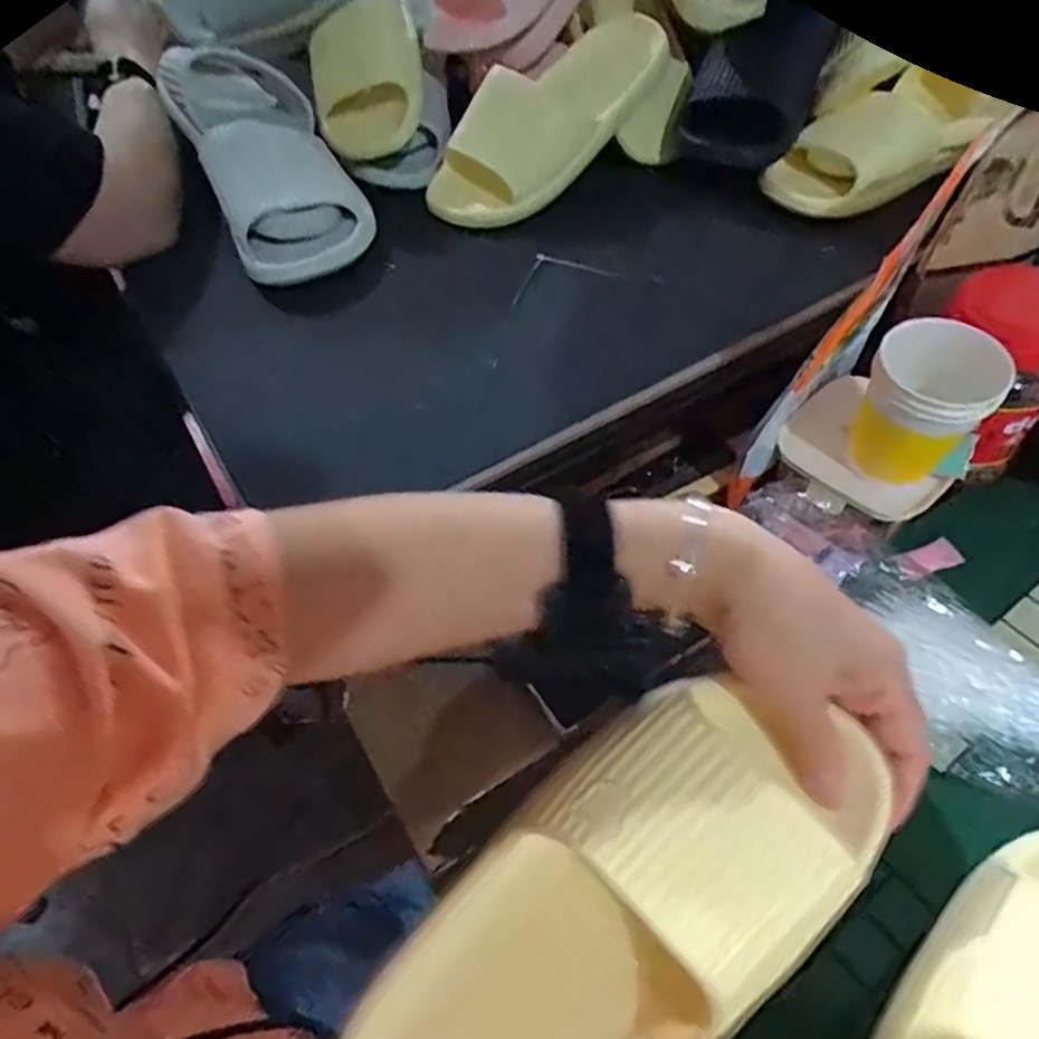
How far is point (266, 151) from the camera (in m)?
0.543
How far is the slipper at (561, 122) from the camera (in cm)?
59.7
